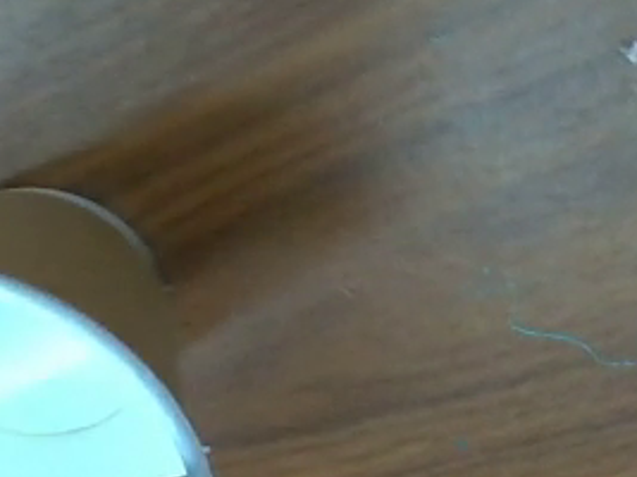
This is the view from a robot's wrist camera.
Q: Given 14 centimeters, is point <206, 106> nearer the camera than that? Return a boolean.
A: false
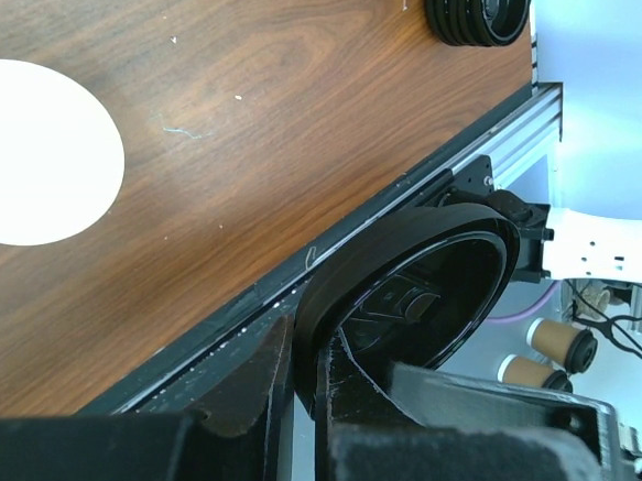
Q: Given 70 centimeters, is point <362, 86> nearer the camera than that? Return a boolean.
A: true
